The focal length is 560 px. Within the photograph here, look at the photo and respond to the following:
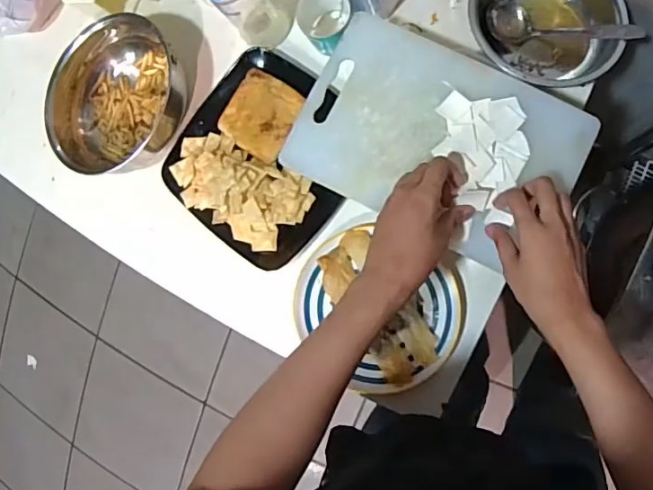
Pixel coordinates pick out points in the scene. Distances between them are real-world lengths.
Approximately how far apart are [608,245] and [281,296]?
2.262 feet

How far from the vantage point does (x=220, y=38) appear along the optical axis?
723mm

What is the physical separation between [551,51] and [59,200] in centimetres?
72.4

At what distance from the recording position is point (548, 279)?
1.469 feet

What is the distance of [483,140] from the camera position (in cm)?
54.1

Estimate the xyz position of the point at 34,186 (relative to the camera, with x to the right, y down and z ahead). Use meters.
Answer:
(-0.466, -0.081, 0.782)

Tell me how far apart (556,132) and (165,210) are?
0.50 metres

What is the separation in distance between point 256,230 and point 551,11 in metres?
0.46

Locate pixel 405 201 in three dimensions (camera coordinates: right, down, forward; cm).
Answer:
(7.0, -3.9, 49.0)

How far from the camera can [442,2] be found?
0.65 m

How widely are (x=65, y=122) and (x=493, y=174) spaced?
1.908 feet

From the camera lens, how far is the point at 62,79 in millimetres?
686

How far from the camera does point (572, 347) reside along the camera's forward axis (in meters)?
0.42

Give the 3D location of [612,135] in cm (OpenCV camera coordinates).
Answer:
(60.9, -23.5, 106.2)

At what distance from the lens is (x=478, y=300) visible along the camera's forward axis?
2.076ft

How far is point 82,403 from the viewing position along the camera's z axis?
1.56 metres

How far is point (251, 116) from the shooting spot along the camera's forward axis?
2.238ft
